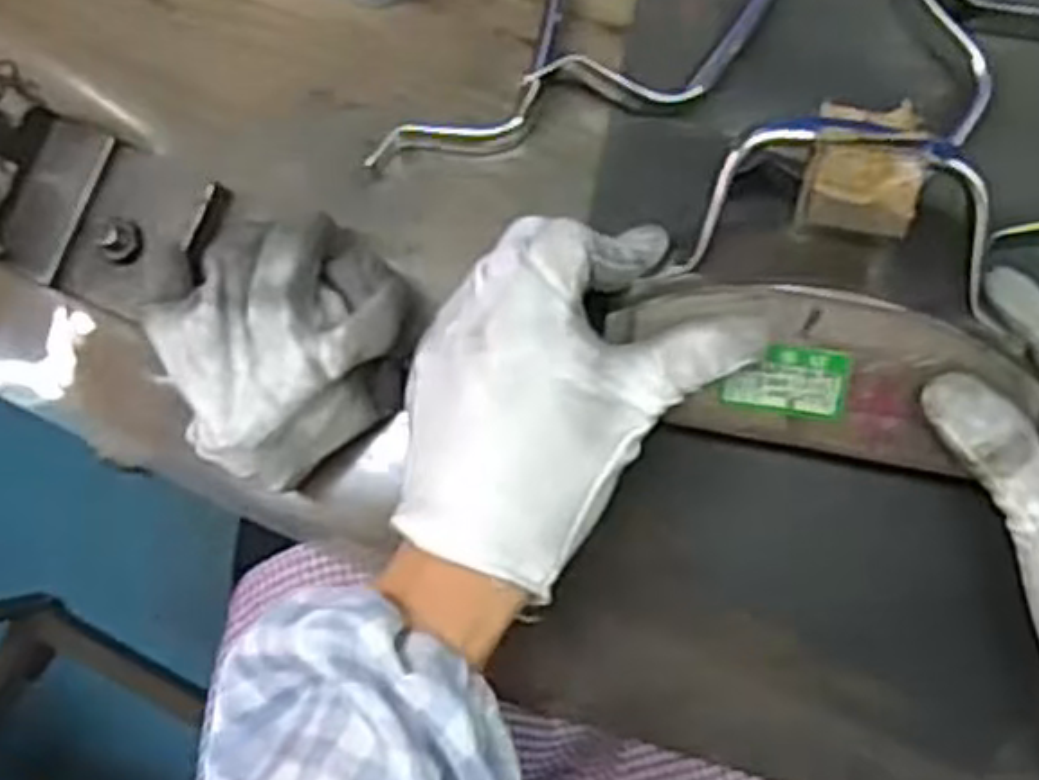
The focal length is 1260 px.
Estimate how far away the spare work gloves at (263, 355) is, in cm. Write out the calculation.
Endpoints: (192, 448), (382, 259)
Actual size: about 9.7 cm
Size in pixels = sqrt((382 - 192)^2 + (448 - 259)^2) = 268 px
Distance from the camera = focal length * actual size / size in pixels = 1260 * 9.7 / 268 = 45.6 cm
